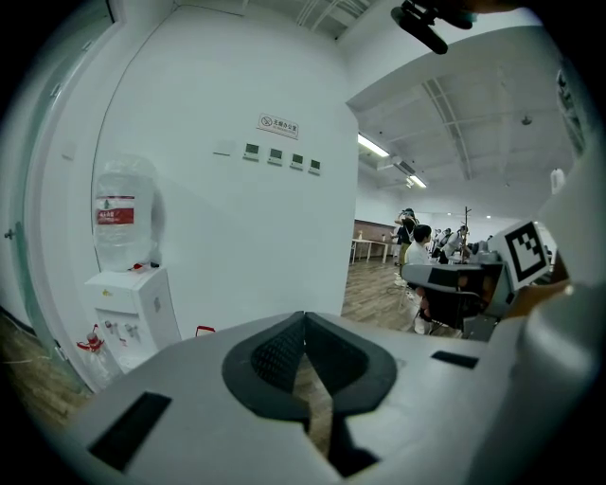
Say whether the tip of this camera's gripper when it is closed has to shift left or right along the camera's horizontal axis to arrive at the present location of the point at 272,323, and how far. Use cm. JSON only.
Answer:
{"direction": "left", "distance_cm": 2.8}

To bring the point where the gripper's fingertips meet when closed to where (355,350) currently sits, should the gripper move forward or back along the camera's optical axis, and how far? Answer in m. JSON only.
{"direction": "back", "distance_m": 0.052}

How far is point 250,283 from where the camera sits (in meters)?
0.791

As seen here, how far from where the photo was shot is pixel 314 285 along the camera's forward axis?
1.005 m

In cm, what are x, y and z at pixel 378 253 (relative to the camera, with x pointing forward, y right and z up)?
(555.4, 314.8, -45.7)

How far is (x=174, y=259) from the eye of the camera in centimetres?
58.5

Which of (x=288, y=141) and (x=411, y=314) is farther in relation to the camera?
(x=411, y=314)

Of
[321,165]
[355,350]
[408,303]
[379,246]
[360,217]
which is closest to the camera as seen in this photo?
[355,350]

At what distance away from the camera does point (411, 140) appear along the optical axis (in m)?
2.785

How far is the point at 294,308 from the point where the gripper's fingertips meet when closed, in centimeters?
94.4

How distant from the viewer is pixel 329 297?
3.585ft

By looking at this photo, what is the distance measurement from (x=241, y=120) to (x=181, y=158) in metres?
0.386

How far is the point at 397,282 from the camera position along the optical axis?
284.0cm

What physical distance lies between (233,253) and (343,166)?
0.956 metres

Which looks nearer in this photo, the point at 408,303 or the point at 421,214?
the point at 408,303

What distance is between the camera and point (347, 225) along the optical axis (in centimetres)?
106.4

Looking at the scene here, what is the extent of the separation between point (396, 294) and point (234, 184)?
298.5 cm

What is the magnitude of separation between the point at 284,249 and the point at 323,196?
437mm

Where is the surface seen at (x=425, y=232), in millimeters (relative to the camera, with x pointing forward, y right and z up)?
(1437, 1505, 122)

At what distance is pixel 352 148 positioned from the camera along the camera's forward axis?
996 millimetres

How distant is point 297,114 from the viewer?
0.754 metres

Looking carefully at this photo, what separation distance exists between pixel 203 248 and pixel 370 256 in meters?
5.718

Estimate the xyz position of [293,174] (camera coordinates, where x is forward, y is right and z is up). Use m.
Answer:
(0.813, -0.058, 0.408)

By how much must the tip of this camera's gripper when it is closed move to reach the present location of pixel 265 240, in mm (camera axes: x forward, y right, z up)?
(688, -219, 67)

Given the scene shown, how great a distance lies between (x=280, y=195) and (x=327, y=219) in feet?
1.178

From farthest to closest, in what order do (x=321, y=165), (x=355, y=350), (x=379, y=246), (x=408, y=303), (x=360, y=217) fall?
(x=379, y=246) > (x=360, y=217) > (x=408, y=303) > (x=321, y=165) > (x=355, y=350)

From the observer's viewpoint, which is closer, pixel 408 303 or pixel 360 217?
pixel 408 303
